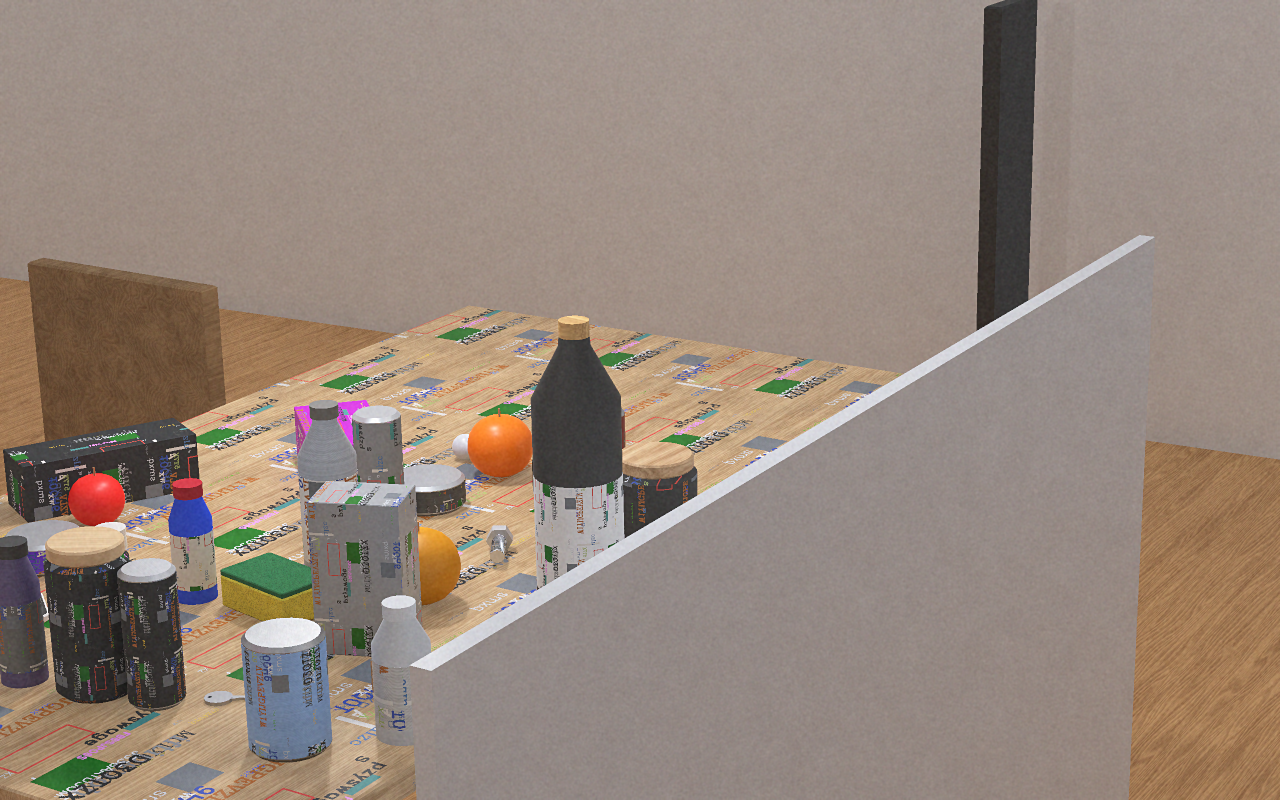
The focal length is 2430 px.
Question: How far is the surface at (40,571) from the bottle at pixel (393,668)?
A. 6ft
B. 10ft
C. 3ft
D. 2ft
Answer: D

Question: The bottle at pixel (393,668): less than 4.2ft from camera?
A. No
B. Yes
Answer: A

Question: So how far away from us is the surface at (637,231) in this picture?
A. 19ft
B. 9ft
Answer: A

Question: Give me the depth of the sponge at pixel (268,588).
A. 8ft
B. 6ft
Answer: A

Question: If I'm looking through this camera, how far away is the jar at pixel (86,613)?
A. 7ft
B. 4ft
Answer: A

